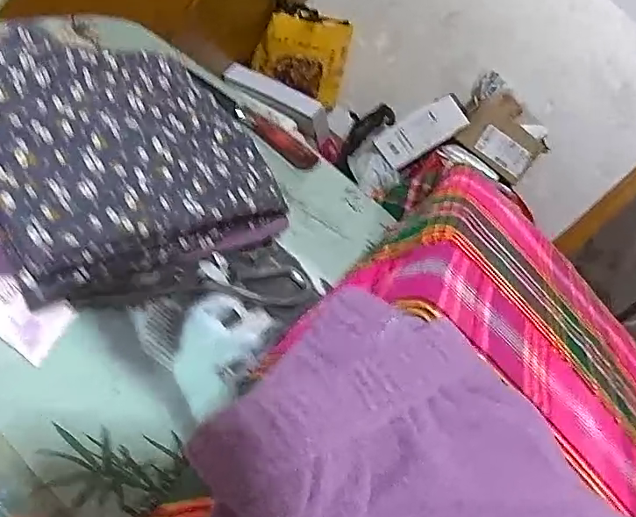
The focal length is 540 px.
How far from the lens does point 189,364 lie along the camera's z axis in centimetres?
33.0

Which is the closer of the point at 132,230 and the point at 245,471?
the point at 245,471

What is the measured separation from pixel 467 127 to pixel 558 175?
0.308m

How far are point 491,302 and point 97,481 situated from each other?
284 millimetres

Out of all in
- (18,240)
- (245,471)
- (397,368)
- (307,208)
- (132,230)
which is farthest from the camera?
(307,208)

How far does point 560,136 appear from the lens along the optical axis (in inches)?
52.47

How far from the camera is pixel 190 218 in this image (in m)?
0.346

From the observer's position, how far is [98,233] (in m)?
0.289

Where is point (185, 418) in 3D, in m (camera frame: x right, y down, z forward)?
(-0.078, 0.092, 0.300)

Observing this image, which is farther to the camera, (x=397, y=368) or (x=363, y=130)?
(x=363, y=130)

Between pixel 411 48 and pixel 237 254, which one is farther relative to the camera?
pixel 411 48

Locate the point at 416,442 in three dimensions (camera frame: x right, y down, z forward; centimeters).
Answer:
(3.3, 6.0, 17.0)

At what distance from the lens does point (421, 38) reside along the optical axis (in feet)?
4.465

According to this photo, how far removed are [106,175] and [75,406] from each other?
144 millimetres

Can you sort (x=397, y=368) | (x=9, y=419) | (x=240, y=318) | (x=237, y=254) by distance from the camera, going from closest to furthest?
1. (x=397, y=368)
2. (x=9, y=419)
3. (x=240, y=318)
4. (x=237, y=254)

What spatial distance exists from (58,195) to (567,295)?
1.673 feet

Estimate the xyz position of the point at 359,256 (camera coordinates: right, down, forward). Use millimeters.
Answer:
(43, -2, 572)

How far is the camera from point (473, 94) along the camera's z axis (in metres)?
1.343

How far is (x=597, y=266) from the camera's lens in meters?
1.670

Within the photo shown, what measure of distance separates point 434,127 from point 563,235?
483 millimetres

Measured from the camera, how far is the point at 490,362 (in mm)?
305

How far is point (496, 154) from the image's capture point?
50.60 inches

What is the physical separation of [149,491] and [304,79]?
124.9 centimetres
